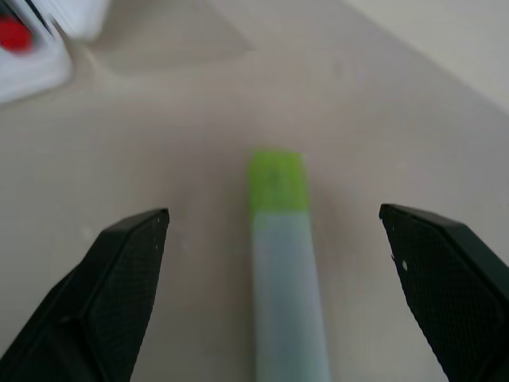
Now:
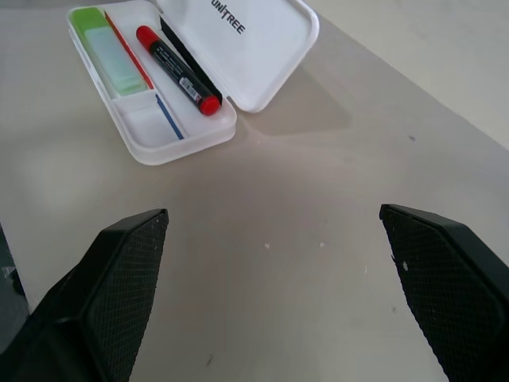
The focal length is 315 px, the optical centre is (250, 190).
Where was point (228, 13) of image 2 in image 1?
out of view
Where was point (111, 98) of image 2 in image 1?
out of view
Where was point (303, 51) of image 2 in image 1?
out of view
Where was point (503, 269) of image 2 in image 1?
on the gripper
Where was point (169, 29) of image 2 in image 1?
out of view
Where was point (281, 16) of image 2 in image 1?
out of view
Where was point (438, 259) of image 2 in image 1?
on the gripper
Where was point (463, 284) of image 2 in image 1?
on the gripper
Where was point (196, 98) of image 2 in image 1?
out of view
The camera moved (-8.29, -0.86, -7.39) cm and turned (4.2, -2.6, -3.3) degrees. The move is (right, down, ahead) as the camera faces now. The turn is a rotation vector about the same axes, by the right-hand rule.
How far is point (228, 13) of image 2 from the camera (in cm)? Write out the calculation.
Match in image 1: out of view, so can't triangulate
Estimated depth ≈ 26.1 cm
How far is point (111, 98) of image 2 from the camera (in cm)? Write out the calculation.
Match in image 1: out of view, so can't triangulate
Estimated depth ≈ 25.5 cm
